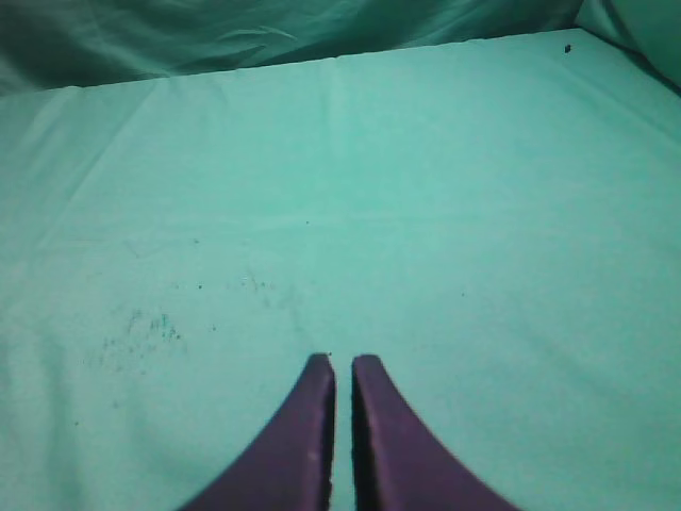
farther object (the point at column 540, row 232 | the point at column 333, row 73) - The point at column 333, row 73
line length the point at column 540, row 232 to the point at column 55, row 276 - 13.7 inches
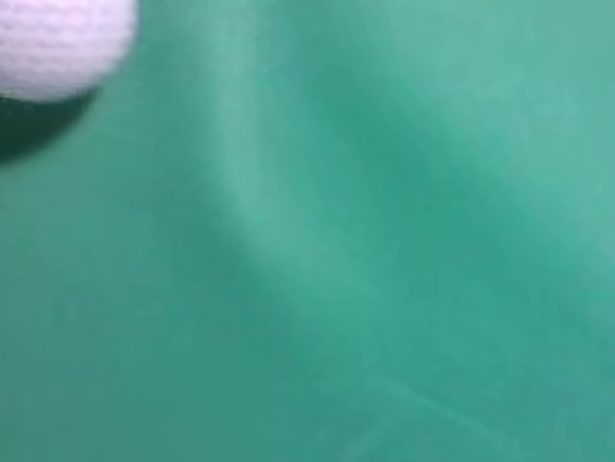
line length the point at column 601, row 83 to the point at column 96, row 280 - 4.9 inches
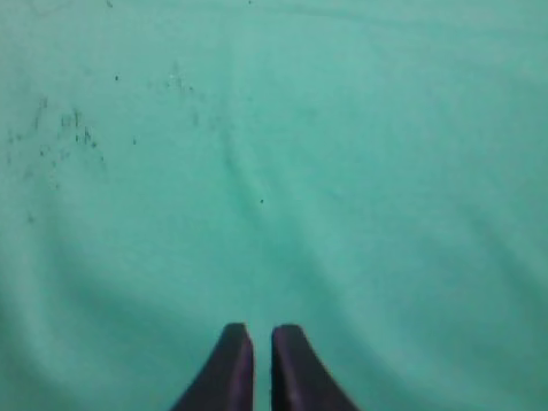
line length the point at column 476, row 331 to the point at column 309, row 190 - 4.2 inches
